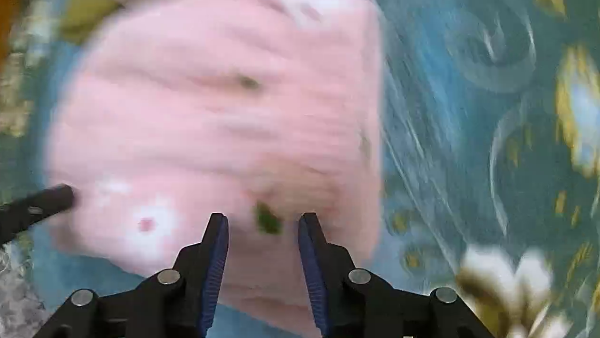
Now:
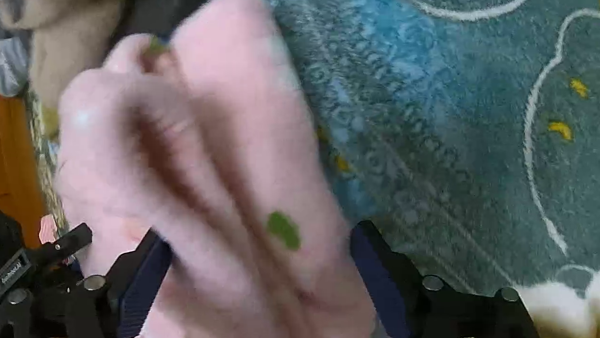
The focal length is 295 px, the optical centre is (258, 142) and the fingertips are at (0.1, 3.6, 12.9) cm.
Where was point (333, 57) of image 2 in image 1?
[400, 70]
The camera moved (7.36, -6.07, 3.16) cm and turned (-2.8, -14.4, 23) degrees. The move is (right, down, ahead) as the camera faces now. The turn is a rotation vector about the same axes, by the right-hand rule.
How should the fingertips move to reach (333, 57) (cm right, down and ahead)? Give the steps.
In image 1: (400, 70)
Lens distortion: too large to triangulate
Depth ≈ 11.3 cm
Right of the camera ≈ 3.0 cm
Down from the camera ≈ -3.4 cm
From the fingertips = (right, down, depth) - fingertips = (3.0, -3.4, 11.3) - (0.1, 3.6, 12.9) = (2.9, -7.0, -1.6) cm
Between the fingers? no
